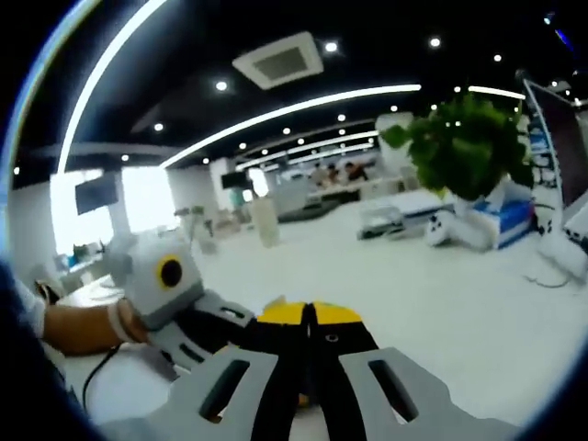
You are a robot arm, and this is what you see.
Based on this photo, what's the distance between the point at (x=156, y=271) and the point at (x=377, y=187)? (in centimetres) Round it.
~292 centimetres
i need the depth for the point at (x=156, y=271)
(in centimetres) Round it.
~11 centimetres
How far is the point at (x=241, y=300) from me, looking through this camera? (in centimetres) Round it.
~27 centimetres
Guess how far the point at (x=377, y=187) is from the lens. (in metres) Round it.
~2.74 metres
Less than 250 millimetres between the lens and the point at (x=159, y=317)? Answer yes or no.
yes
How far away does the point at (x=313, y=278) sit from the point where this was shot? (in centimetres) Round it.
~30 centimetres
